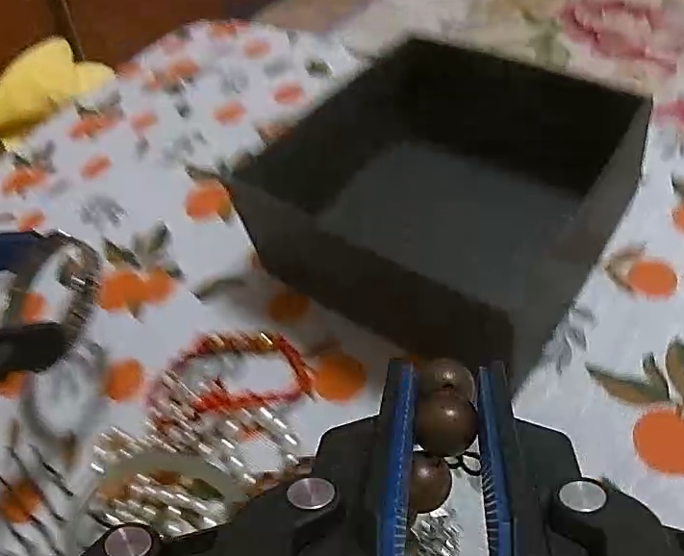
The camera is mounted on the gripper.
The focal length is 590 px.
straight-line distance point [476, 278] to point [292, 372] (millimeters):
85
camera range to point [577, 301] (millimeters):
224
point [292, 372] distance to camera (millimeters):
233
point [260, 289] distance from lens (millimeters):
265
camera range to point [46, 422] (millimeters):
240
